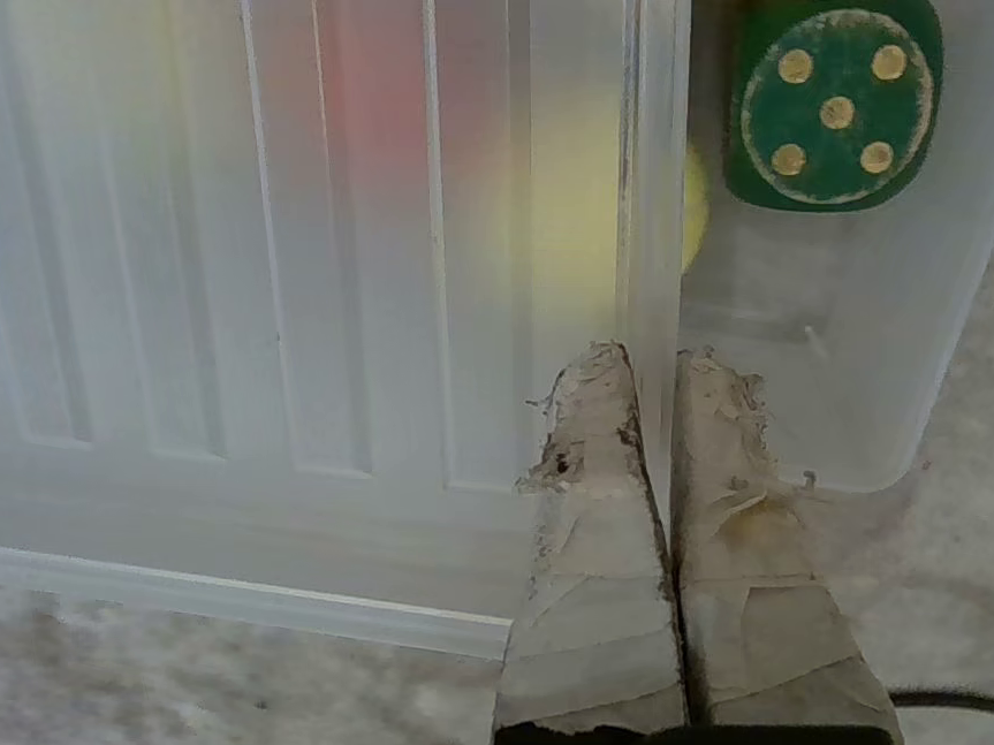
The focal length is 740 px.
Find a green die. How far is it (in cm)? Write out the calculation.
Pixel: (837, 61)
Edge pixels: (730, 105), (935, 105)
Apparent span = 935 − 730 = 205 px
Actual span ≈ 5.2 cm
Distance = focal length × actual span ÷ apparent span = 740 × 5.2 ÷ 205 = 18.8 cm
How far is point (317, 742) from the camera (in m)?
0.397
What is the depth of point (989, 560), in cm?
30.5
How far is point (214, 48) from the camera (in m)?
0.193
